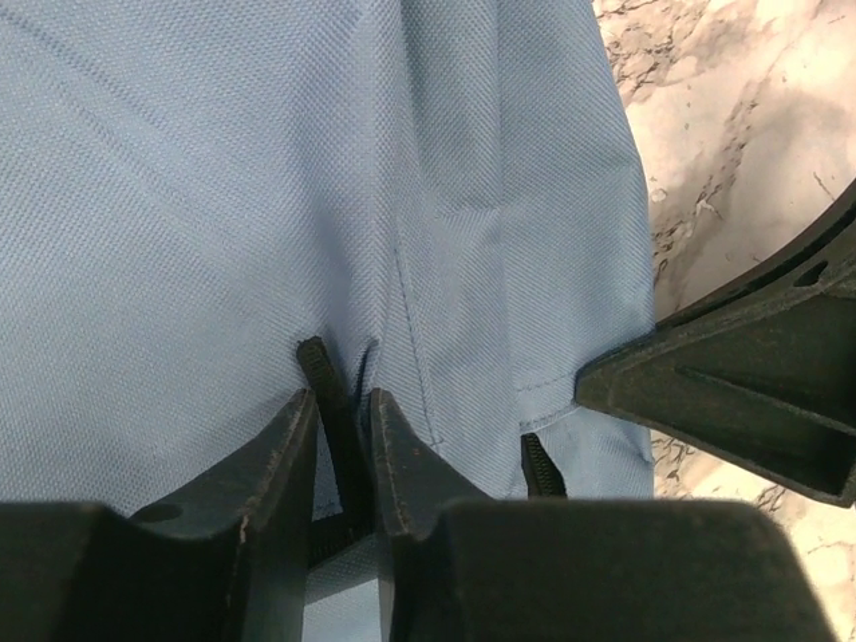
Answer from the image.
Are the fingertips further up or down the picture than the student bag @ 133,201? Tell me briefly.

In the picture, the fingertips appear further down.

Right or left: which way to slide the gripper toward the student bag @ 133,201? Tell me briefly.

Going by the photo, left.

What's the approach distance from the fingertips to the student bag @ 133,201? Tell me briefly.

3.5 centimetres more.

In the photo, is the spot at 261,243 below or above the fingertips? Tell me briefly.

In the photo, the spot at 261,243 is above the fingertips.

